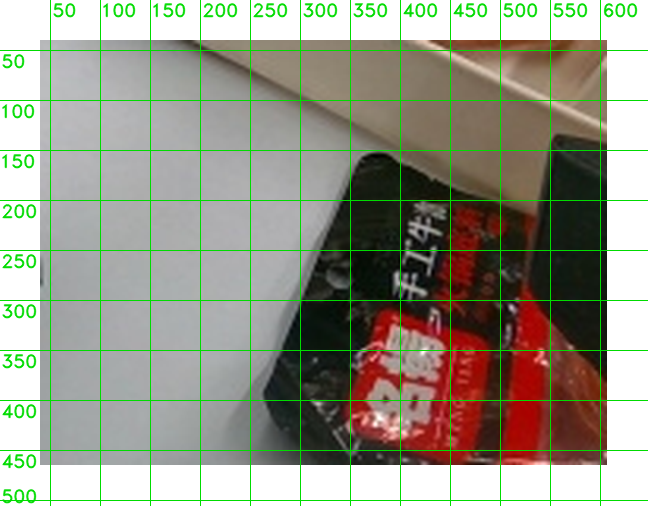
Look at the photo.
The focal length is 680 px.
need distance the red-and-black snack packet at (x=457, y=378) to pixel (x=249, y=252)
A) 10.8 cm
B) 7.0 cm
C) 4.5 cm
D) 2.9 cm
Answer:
B
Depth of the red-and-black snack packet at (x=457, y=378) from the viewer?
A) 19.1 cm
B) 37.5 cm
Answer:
A
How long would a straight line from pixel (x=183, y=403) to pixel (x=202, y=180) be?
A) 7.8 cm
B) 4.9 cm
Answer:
A
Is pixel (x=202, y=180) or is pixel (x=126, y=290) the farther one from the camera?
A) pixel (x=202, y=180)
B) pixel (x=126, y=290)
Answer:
A
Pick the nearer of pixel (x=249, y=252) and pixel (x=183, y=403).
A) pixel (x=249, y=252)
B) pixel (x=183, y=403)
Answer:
B
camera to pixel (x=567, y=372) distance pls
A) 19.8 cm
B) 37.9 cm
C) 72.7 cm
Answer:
A
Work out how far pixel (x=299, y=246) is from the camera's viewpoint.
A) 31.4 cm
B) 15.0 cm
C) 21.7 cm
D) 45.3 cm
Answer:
C
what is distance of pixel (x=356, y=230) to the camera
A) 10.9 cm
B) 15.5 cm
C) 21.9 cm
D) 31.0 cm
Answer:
C
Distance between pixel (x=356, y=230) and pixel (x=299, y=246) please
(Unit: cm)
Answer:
1.9 cm
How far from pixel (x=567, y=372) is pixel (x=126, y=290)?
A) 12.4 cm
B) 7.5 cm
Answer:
A
